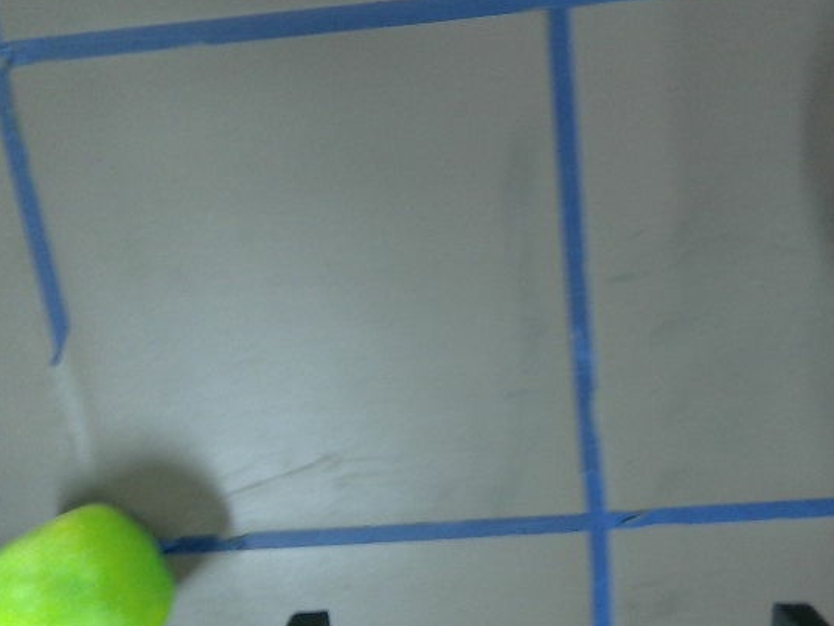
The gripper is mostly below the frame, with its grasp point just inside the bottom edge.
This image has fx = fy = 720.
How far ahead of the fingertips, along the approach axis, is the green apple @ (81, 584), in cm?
13.7 cm.
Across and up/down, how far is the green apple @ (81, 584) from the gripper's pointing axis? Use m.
Left 0.186 m / down 0.051 m.
